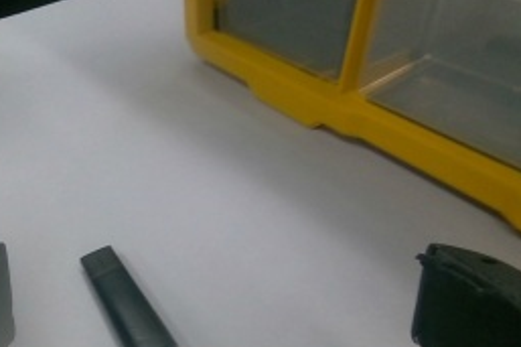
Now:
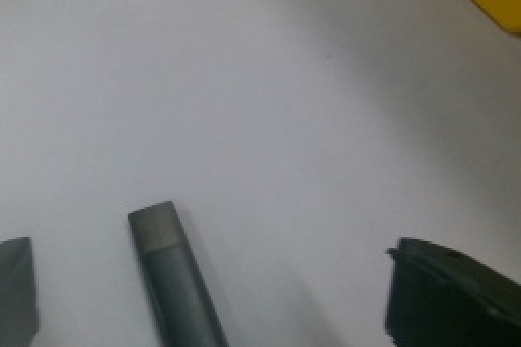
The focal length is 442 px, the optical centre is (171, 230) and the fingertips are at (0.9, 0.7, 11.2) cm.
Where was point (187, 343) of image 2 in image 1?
[133, 326]
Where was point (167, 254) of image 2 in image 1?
[110, 276]
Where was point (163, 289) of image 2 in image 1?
[109, 299]
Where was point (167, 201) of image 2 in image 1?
[107, 246]
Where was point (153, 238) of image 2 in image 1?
[99, 268]
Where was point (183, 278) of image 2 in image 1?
[124, 287]
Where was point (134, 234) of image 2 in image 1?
[86, 269]
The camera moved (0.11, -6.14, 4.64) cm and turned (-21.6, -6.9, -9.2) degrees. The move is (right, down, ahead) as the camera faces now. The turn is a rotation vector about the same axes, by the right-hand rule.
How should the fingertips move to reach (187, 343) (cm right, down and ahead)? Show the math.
Match in image 1: (133, 326)
Lens distortion: small
Without the rotation = (133, 326) rotated by (21.6, 6.9, 9.2) degrees = (186, 155)
Disparity in y = 155 - 343 = -188 px
Pixels from centre = 155 - 230 = -75 px
Depth = (focal length * move down - pixels from centre * move ahead) / disparity = (442 * (-6.14) - (-75) * 4.64) / (-188) = (-2713.88 - (-348)) / (-188) = -2365.88 / (-188) = 12.6 cm
Right of the camera = (x - centre x) * depth / focal length = (187 - 171) * 12.6 / 442 = 0.5 cm
Down from the camera = (y - centre y) * depth / focal length = (343 - 230) * 12.6 / 442 = 3.2 cm
From the fingertips = (right, down, depth) - fingertips = (0.5, 3.2, 12.6) - (0.9, 0.7, 11.2) = (-0.4, 2.5, 1.4) cm
Between the fingers? no
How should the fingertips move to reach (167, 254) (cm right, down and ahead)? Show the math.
Match in image 1: (110, 276)
Lens distortion: small
Without the rotation = (110, 276) rotated by (21.6, 6.9, 9.2) degrees = (170, 101)
Disparity in y = 101 - 254 = -153 px
Pixels from centre = 101 - 230 = -129 px
Depth = (focal length * move down - pixels from centre * move ahead) / disparity = (442 * (-6.14) - (-129) * 4.64) / (-153) = (-2713.88 - (-598.56)) / (-153) = -2115.32 / (-153) = 13.8 cm
Right of the camera = (x - centre x) * depth / focal length = (167 - 171) * 13.8 / 442 = -0.1 cm
Down from the camera = (y - centre y) * depth / focal length = (254 - 230) * 13.8 / 442 = 0.7 cm
From the fingertips = (right, down, depth) - fingertips = (-0.1, 0.7, 13.8) - (0.9, 0.7, 11.2) = (-1.0, 0.0, 2.6) cm
Between the fingers? no
